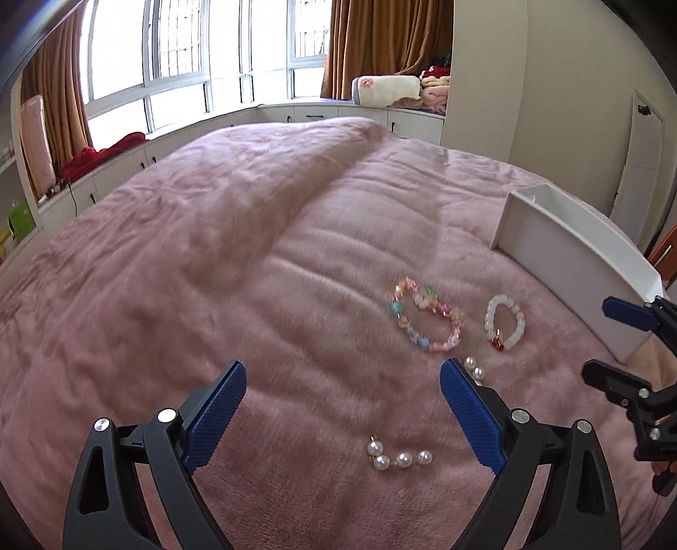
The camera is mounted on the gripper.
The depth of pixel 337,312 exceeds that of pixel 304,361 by 1.3 inches.
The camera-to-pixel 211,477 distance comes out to 4.8 inches.
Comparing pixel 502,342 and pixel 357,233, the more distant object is pixel 357,233.
